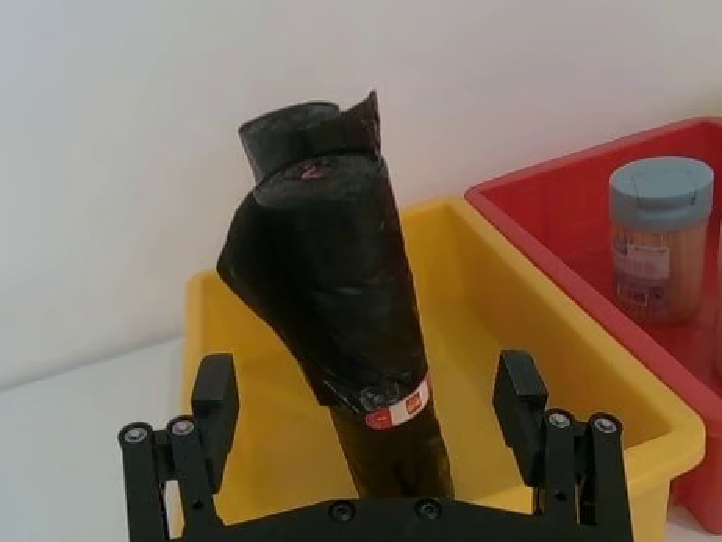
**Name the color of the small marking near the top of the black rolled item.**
Red

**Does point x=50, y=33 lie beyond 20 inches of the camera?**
No

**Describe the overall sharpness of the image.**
Slightly soft and hazy

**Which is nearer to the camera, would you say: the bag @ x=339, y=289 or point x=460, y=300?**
bag @ x=339, y=289

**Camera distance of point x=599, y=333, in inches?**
9.7

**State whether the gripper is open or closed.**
The gripper is open

